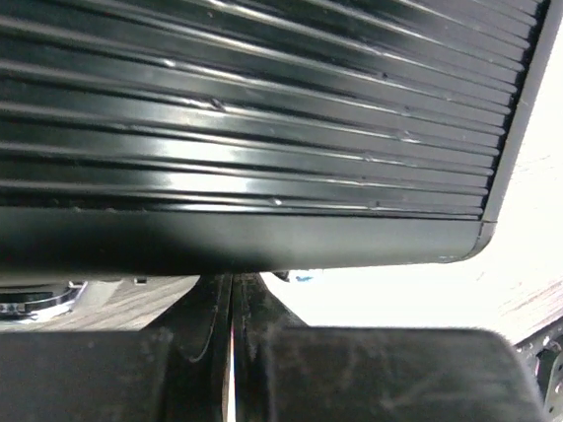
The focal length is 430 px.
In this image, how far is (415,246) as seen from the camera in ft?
0.33

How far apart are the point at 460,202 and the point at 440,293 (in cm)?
14.1

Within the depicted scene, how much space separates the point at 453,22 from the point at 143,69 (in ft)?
0.21

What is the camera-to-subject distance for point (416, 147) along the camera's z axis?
0.305ft

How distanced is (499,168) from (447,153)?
21 millimetres

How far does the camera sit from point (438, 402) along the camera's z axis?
3.2 centimetres

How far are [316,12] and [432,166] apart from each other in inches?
1.70

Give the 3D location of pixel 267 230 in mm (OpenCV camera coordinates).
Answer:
(-3, 4, 79)

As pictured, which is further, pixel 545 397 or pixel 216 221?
pixel 545 397

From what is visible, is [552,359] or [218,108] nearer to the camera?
[218,108]

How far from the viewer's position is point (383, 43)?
8.2 cm

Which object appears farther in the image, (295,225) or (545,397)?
(545,397)

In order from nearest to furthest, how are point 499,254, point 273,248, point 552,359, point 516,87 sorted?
point 273,248
point 516,87
point 499,254
point 552,359

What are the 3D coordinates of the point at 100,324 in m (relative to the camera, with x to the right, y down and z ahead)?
(-0.059, 0.037, 0.132)

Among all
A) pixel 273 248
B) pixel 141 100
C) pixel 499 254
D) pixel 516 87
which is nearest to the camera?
pixel 141 100

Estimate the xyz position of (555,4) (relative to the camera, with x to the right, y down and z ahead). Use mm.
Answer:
(62, -47, 103)

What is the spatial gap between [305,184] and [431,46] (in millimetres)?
38

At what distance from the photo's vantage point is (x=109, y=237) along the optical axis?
65 mm

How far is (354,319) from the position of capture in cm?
20.1

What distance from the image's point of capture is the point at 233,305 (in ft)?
0.32

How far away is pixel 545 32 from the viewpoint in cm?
10.4

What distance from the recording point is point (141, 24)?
2.33 inches
